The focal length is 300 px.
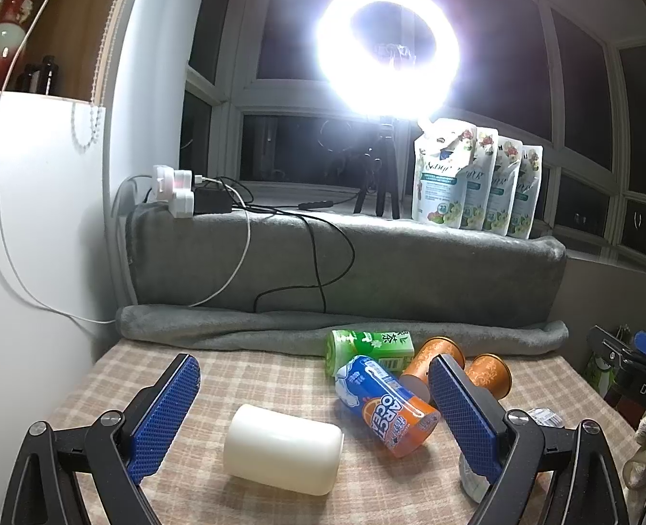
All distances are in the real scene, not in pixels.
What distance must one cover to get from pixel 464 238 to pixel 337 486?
41.1 cm

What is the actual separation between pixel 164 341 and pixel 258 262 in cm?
20.2

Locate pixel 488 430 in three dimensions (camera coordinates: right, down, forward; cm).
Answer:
(4.7, 4.7, 6.4)

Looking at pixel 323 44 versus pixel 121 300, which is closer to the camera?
pixel 323 44

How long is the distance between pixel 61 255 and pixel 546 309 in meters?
0.892

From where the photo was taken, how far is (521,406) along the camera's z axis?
0.327 m

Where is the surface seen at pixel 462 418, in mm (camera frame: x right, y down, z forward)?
(47, 51, 80)

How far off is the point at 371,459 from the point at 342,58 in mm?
601

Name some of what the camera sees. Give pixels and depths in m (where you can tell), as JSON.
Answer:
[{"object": "blue-orange can", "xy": [387, 408], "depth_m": 0.275}, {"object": "white cabinet", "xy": [7, 266]}, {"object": "green bottle", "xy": [370, 345], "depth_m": 0.384}, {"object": "white cup", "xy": [283, 451], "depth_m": 0.204}]

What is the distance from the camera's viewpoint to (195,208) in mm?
429

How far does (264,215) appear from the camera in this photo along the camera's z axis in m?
0.446

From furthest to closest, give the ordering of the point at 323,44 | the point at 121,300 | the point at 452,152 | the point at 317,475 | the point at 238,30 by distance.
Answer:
1. the point at 238,30
2. the point at 452,152
3. the point at 121,300
4. the point at 323,44
5. the point at 317,475

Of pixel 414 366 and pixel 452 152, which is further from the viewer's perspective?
pixel 452 152

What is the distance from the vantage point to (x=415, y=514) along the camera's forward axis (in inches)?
7.49

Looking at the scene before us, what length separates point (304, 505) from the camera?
8.00 inches

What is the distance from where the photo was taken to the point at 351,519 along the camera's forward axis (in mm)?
189

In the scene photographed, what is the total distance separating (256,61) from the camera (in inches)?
38.70

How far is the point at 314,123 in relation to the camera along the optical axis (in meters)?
1.137
